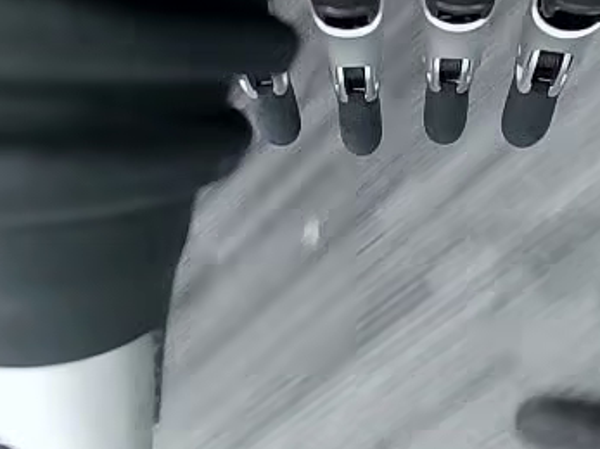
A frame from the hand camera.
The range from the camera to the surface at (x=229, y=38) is 65 mm.
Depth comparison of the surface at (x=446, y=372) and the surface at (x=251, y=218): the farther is the surface at (x=251, y=218).
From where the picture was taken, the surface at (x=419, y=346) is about 628 mm away.
